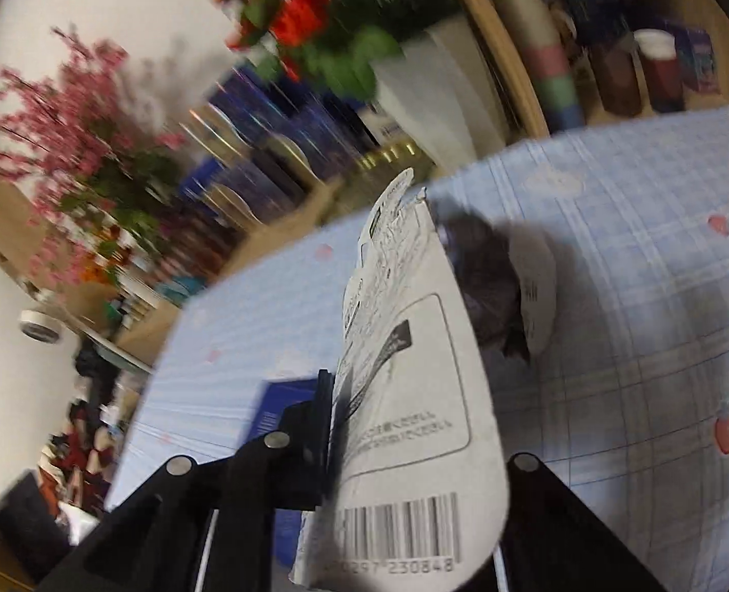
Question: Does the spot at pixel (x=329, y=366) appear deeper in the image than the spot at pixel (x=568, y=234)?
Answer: yes

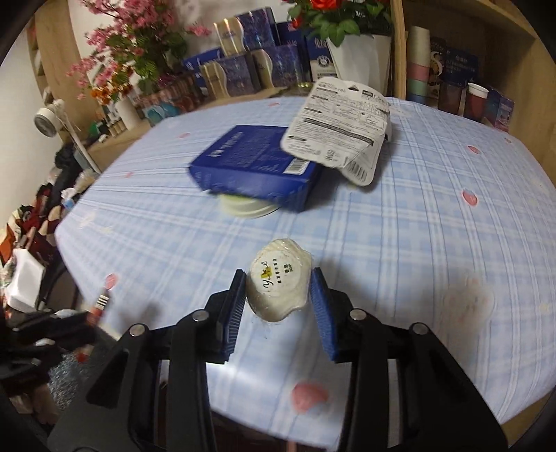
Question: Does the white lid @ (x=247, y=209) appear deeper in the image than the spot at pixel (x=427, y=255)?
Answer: yes

